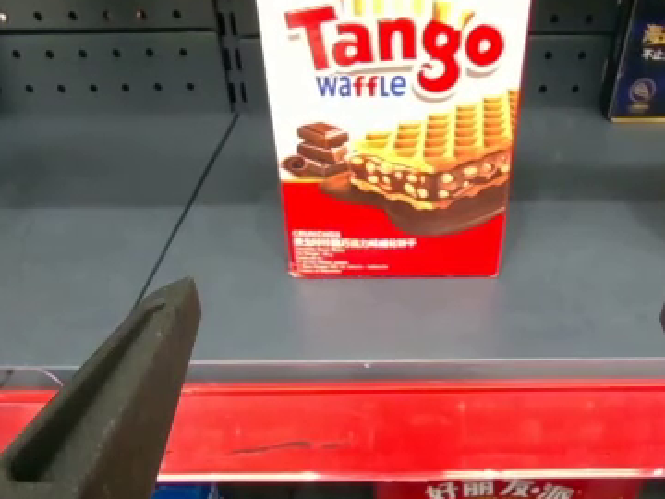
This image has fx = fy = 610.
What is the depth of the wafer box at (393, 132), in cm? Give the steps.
Actual size ≈ 9.5 cm
Edges: (274, 132), (516, 132)
Size in pixels = 516 - 274 = 242 px
Depth = focal length · actual size / size in pixels = 610 · 9.5 / 242 = 23.9 cm
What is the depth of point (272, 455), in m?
0.236
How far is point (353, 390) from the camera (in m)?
0.227
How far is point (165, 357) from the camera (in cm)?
10.5
